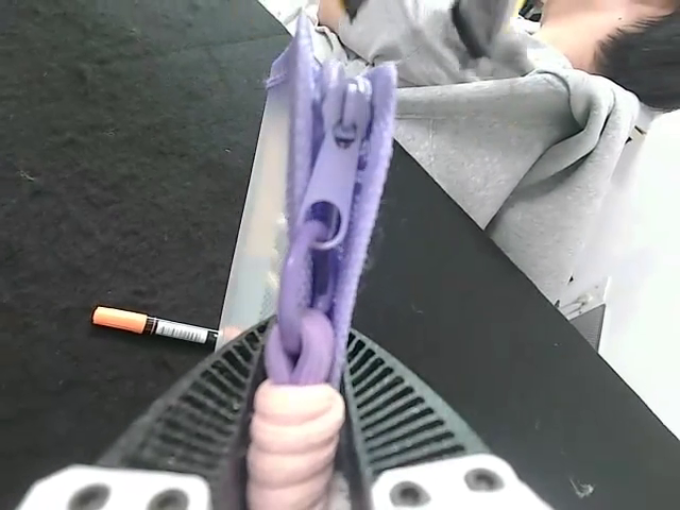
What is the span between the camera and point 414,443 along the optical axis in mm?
87

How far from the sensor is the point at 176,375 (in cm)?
27.2

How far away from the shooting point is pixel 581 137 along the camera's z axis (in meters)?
0.486

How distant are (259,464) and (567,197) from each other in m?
0.530

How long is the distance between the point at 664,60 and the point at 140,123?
23.45 inches

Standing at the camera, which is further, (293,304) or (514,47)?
(514,47)

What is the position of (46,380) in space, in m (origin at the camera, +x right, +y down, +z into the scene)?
(-0.143, 0.066, 0.240)

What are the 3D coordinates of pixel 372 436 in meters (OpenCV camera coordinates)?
(0.007, 0.035, 0.090)

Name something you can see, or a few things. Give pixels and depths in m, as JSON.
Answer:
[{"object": "slider", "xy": [340, 106], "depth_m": 0.105}]

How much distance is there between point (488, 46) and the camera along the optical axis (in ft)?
1.622

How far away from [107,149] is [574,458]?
42.6cm

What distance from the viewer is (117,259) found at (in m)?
0.290

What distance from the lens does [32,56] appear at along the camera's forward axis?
1.110ft

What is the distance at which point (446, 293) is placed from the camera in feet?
1.396

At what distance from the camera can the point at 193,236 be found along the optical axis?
325mm

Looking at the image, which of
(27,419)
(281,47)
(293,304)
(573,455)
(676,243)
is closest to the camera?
(293,304)

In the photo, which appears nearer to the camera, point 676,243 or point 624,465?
point 624,465

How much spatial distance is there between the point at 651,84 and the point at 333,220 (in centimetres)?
65.4
